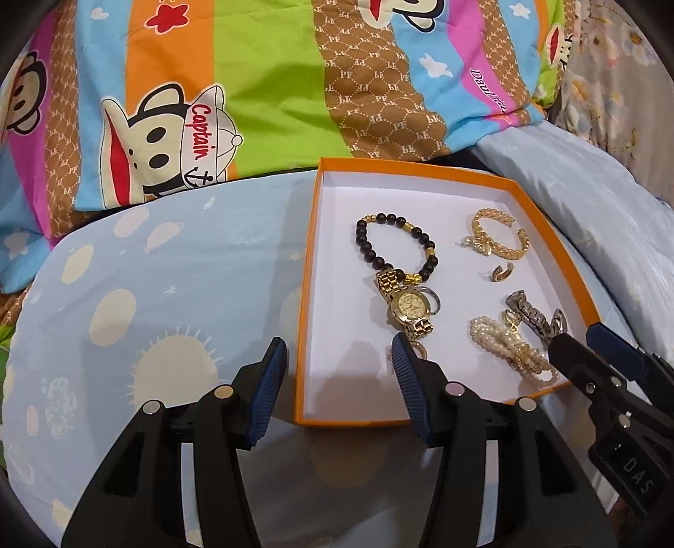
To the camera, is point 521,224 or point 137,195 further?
point 137,195

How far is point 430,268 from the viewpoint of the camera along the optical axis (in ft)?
0.551

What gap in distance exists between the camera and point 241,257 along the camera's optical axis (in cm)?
17.6

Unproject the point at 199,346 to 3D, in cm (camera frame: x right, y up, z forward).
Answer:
(-7.9, -4.2, 13.1)

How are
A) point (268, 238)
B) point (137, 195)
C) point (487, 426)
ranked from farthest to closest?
1. point (137, 195)
2. point (268, 238)
3. point (487, 426)

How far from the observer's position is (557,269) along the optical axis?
0.162 metres

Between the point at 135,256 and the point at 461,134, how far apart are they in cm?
41.5

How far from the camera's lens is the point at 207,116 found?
0.858 ft

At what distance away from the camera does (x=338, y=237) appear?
0.191 meters

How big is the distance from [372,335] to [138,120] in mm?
357

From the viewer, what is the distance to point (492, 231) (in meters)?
0.205

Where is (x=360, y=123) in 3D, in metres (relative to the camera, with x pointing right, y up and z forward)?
(0.032, 0.197, 0.298)

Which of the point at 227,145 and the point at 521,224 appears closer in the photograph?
the point at 521,224

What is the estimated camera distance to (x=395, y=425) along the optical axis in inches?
4.07

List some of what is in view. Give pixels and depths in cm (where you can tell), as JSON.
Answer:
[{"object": "gold hoop earring", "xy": [501, 272]}, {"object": "gold watch", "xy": [407, 306], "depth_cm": 14.1}, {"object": "light blue sheet", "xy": [148, 274], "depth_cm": 16.3}, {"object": "gold bangle", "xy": [511, 254]}, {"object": "silver watch", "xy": [533, 314], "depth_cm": 14.1}, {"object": "striped cartoon-monkey blanket", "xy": [253, 84], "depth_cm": 25.7}]

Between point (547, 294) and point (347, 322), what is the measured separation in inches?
6.62

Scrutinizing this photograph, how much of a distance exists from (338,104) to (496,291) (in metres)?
0.303

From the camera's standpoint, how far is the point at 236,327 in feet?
0.460
